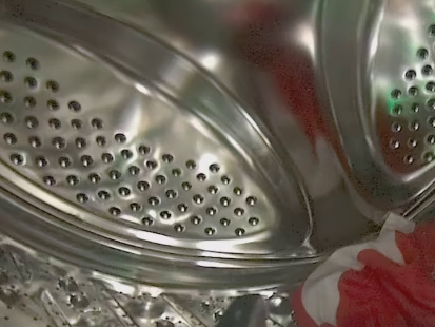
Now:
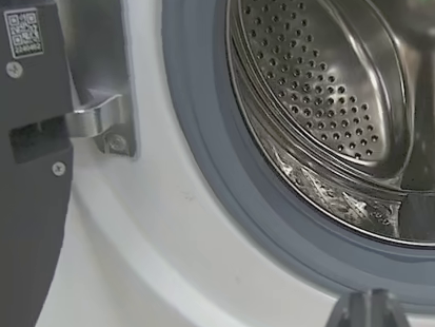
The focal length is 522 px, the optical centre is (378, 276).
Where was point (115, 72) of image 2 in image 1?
out of view
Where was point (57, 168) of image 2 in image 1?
out of view
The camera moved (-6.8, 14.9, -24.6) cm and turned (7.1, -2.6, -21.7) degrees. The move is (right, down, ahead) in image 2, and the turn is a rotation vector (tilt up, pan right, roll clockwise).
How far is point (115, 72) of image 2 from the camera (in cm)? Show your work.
Same point in image 1: out of view, so can't triangulate
Estimated depth ≈ 31.2 cm
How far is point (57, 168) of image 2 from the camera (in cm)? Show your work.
Same point in image 1: out of view, so can't triangulate
Estimated depth ≈ 28.8 cm
